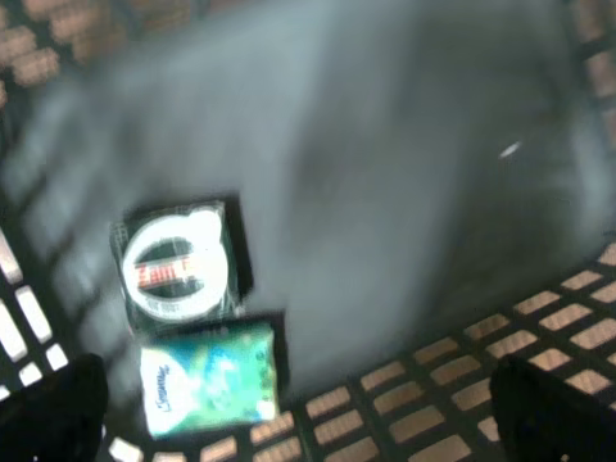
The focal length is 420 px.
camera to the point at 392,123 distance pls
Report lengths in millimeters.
about 262 millimetres
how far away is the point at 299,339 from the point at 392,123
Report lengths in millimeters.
about 148 millimetres
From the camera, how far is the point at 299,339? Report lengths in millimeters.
about 265 millimetres
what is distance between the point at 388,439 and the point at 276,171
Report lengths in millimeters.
about 159 millimetres
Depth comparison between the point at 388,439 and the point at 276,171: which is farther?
the point at 276,171
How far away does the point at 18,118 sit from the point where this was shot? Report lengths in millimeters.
about 225 millimetres
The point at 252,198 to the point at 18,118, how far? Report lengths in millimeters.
about 137 millimetres
